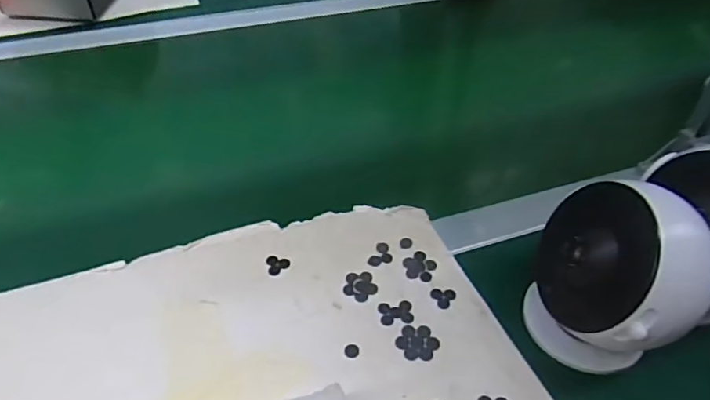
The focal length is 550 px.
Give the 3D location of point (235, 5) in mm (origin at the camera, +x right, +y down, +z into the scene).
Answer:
(-168, -272, 774)

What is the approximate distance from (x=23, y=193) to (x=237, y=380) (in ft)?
3.50

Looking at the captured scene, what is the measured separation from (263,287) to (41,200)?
1012mm

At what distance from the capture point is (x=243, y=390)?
35.5 cm

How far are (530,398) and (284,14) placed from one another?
0.61m

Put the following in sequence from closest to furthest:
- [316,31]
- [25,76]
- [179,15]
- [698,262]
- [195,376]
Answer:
[698,262] < [195,376] < [179,15] < [25,76] < [316,31]

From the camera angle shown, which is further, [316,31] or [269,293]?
[316,31]

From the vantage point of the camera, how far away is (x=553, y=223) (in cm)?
39.5

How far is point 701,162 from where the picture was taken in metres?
0.40

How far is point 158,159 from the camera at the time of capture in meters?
1.28

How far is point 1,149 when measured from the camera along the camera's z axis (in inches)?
45.34

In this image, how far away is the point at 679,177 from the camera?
0.40 metres

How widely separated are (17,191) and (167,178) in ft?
1.02

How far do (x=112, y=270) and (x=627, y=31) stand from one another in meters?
0.99

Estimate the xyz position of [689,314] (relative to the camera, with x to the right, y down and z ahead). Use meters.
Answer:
(0.197, 0.067, 0.329)

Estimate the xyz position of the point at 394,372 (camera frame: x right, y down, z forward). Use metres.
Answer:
(0.027, 0.118, 0.379)

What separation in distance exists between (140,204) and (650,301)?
118.0 centimetres

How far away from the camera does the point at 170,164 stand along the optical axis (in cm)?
128.5

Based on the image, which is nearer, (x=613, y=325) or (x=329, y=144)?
(x=613, y=325)

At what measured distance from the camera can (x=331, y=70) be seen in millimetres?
1373

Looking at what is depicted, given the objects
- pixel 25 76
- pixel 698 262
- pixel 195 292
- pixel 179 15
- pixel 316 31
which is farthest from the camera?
pixel 316 31

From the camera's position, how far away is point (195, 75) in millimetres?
1250

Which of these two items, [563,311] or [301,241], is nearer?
[563,311]
